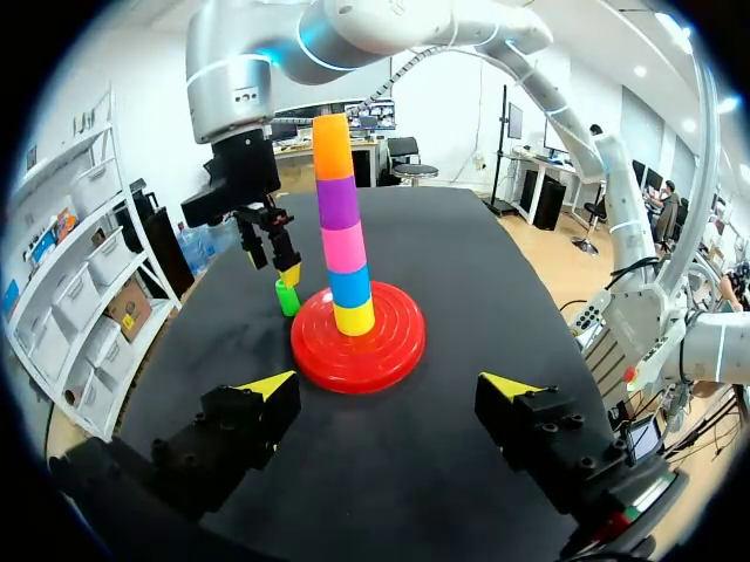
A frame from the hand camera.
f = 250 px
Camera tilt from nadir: 52°
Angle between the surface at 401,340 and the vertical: 87°
